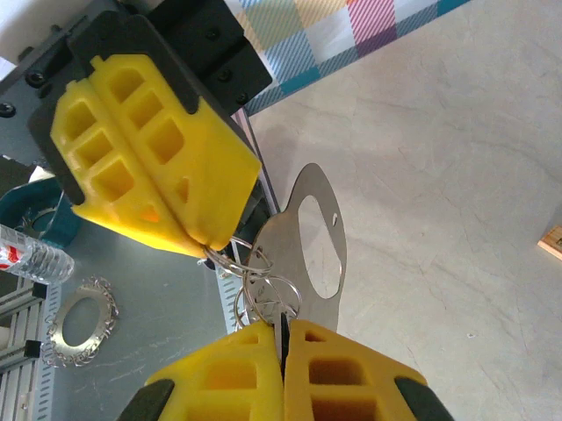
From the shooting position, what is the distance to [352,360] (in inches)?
2.76

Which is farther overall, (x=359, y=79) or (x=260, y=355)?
(x=359, y=79)

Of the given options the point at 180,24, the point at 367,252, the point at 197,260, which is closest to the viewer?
the point at 180,24

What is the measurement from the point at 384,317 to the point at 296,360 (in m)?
0.408

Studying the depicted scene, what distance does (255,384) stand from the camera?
0.071m

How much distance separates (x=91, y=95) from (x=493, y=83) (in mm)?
610

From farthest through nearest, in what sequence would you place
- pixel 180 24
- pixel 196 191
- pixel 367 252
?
pixel 367 252
pixel 180 24
pixel 196 191

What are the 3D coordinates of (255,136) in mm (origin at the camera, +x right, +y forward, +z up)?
(-43, 678, 148)

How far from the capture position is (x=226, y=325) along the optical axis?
0.514m

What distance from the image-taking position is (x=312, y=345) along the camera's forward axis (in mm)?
76

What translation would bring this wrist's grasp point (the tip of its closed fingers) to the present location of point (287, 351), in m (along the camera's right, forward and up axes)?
(0.001, -0.019, 0.005)

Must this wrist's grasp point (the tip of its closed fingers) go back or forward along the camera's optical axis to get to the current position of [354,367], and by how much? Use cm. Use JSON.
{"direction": "back", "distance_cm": 2.3}

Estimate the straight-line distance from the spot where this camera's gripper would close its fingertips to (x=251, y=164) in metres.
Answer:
0.053

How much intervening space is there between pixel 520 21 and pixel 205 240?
2.352ft

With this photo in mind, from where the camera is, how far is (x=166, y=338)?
1.779ft

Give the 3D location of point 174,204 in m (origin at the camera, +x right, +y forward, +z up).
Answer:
(-0.027, 0.092, 0.002)

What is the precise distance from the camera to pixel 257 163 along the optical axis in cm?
11.0

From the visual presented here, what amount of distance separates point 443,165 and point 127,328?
56.7 centimetres

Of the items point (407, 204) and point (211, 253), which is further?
point (407, 204)

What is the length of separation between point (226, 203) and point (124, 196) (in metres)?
0.028

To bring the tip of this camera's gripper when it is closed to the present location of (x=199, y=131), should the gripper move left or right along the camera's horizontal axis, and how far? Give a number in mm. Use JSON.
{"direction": "left", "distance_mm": 22}

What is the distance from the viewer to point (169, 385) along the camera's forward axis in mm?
62

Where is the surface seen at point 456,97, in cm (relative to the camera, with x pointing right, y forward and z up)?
(28.7, 54.9, 18.3)

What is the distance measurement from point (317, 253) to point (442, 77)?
0.367 meters

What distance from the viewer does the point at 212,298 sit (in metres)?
0.545

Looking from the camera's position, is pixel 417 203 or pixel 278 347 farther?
pixel 417 203

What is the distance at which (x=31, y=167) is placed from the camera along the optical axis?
104.1cm
